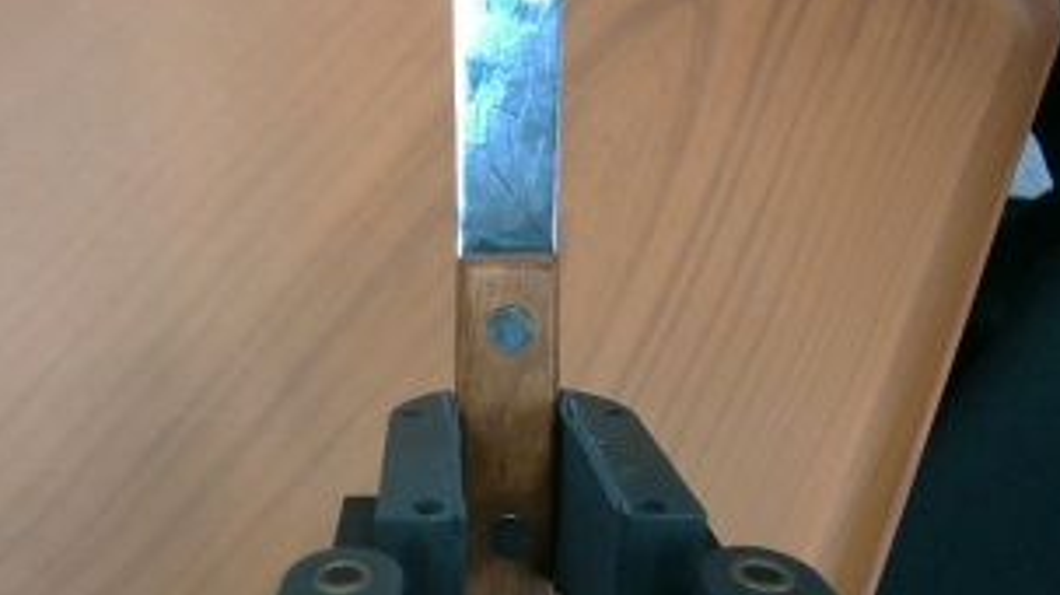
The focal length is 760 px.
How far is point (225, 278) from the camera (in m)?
0.169
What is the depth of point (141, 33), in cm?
17.6
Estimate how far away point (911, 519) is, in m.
0.210
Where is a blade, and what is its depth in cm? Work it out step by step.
Location: (498, 148)
Edge pixels: (456, 120), (557, 120)
Size in the image = 557 − 456 = 101 px
True size ≈ 1.2 cm
Distance from the camera = focal length × true size / size in the image = 760 × 1.2 / 101 = 9.0 cm
